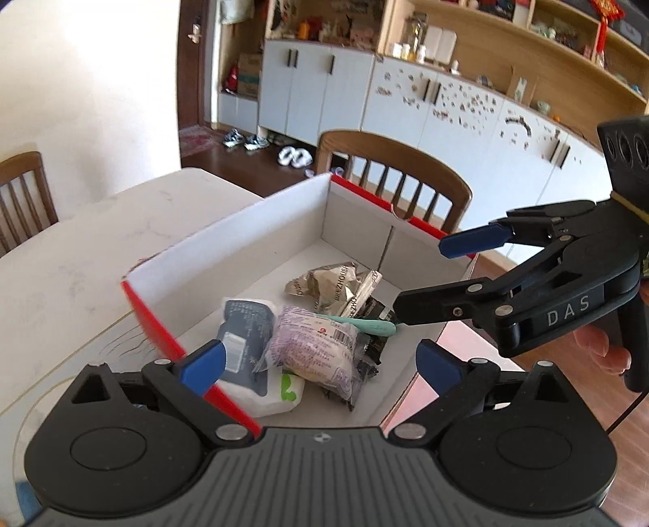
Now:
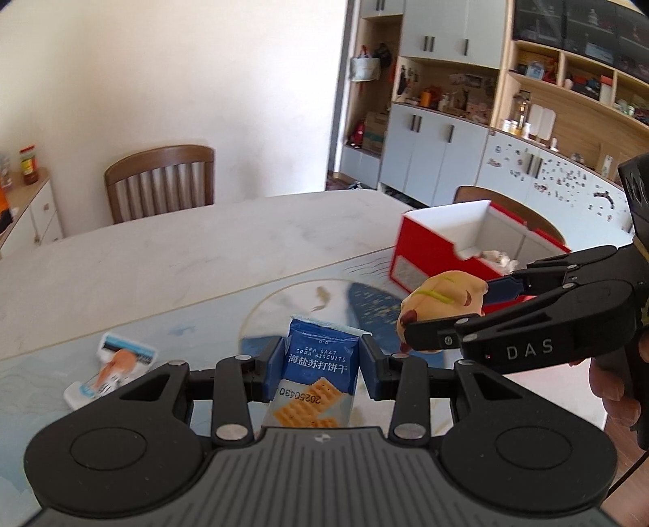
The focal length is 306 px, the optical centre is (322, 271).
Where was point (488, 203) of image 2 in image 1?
[331, 177]
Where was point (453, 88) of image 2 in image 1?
[336, 17]
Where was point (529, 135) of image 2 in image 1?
[425, 58]
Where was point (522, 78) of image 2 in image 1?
[416, 0]
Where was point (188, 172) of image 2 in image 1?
[22, 186]
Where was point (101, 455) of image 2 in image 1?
on the gripper
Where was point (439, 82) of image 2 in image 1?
[319, 11]
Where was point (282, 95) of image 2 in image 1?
[110, 63]
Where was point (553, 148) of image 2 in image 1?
[454, 71]
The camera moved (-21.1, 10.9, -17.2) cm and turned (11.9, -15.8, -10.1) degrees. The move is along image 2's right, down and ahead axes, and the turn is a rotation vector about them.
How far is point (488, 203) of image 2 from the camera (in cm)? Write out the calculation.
Match in image 1: (331, 177)
Lens distortion: too large to triangulate
Estimated depth ≈ 53.6 cm
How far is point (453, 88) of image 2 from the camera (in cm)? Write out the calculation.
Match in image 1: (336, 17)
Lens distortion: too large to triangulate
Estimated depth ≈ 211.6 cm
